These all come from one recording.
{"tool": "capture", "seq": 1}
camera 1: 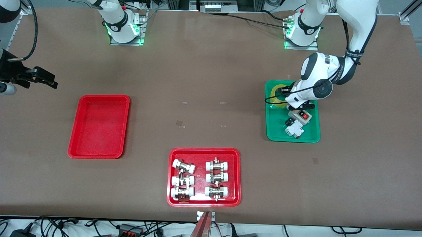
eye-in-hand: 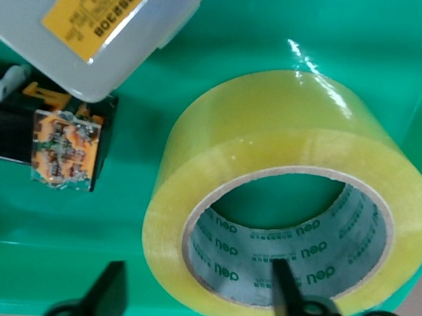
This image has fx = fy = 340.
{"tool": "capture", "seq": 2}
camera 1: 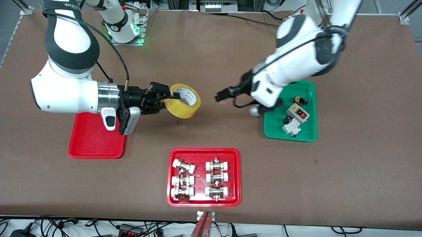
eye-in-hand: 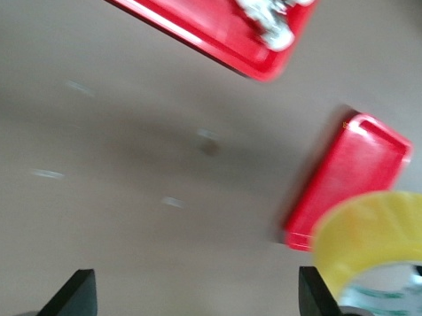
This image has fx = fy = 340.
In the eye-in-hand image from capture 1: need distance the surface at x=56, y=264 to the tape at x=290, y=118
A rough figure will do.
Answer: Straight line: 17 cm.
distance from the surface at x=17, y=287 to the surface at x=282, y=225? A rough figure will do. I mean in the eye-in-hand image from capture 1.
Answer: I get 15 cm.
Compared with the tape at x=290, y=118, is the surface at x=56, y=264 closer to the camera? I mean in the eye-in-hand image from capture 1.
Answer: nope
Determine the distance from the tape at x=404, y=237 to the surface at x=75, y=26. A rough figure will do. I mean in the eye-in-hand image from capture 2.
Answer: Estimated: 41 cm.
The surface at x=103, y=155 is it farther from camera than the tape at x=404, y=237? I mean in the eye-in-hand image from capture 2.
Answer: yep
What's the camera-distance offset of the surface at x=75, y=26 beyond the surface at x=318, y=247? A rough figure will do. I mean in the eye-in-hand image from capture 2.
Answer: My estimate is 14 cm.
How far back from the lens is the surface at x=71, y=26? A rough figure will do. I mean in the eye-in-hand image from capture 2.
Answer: Maybe 41 cm.
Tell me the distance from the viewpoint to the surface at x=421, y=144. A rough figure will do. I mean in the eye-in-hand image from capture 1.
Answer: It's about 15 cm away.
